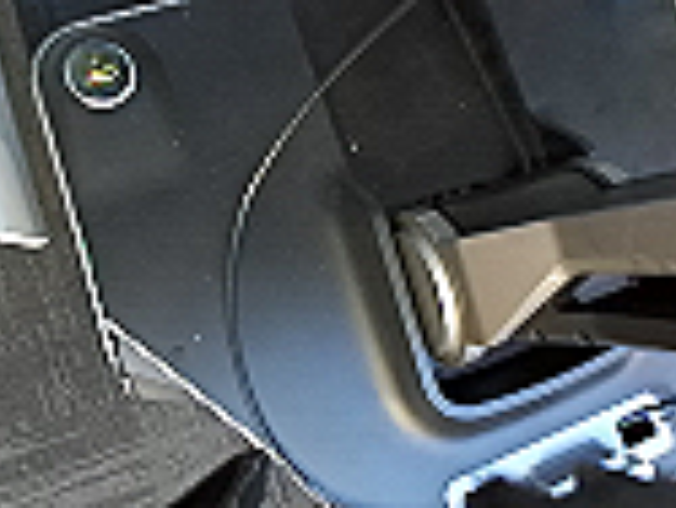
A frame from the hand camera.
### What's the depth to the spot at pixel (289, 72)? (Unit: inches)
The depth is 17.0 inches.

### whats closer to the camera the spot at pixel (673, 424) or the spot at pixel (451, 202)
It's the spot at pixel (451, 202).

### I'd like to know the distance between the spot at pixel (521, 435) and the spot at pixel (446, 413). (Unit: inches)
It comes to 3.4 inches.

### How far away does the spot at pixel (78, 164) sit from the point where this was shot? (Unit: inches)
Looks like 14.9 inches.

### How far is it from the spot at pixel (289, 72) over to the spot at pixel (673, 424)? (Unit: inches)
About 18.8 inches apart.

